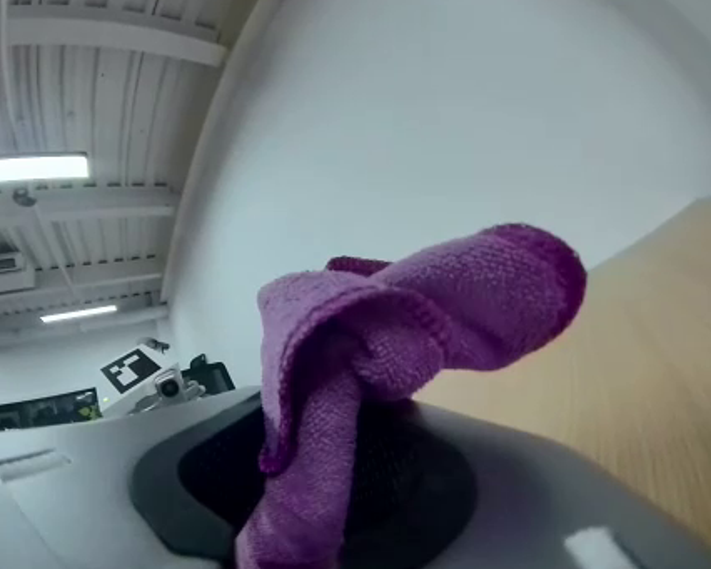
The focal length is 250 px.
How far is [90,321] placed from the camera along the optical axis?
2.79 meters

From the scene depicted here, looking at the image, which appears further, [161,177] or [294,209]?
[161,177]

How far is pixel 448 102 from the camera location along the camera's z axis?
0.64 metres

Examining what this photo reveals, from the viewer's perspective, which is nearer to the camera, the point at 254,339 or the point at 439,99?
the point at 439,99

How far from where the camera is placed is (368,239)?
38.00 inches

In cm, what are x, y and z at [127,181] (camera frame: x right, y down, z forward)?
(-224.9, -102.5, 178.3)

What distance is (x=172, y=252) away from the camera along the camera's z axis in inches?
104.37

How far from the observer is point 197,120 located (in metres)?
1.52

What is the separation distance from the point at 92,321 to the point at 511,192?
5225 millimetres

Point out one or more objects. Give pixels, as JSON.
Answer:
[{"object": "cloth", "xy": [408, 327]}]

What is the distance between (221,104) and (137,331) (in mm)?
4169

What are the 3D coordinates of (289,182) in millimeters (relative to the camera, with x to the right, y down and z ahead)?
(-322, -513, 1176)

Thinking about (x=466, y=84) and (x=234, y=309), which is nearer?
(x=466, y=84)

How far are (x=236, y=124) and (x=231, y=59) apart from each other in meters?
0.42

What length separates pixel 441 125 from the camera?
2.221ft

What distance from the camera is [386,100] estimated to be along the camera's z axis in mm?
762

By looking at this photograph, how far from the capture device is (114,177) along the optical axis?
5.411ft

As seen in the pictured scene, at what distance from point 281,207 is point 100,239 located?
2.86 metres
